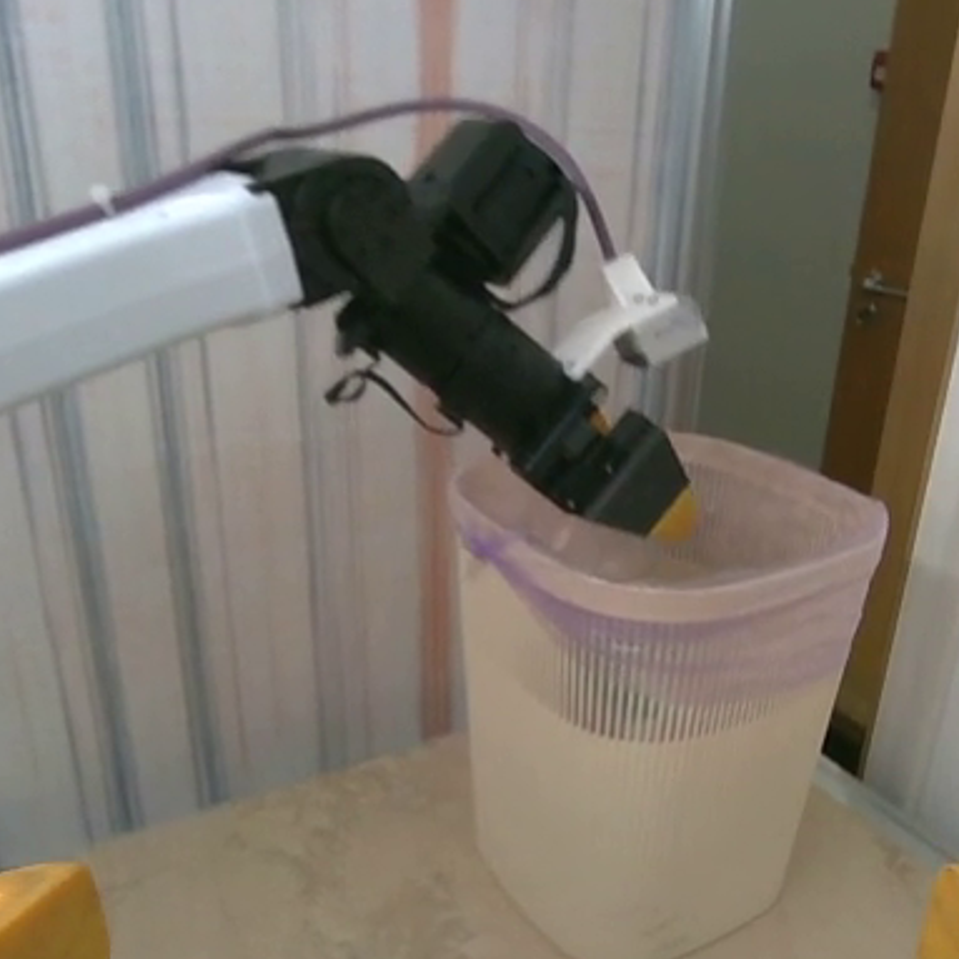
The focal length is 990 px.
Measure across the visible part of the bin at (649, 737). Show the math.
Actual size: about 25.0 cm
Opposite edges: (469, 716), (838, 689)
Apparent size = sqrt((838 - 469)^2 + (716 - 689)^2) = 370 px
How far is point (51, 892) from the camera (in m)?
0.085
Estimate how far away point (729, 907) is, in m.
0.672
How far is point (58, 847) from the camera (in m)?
0.832
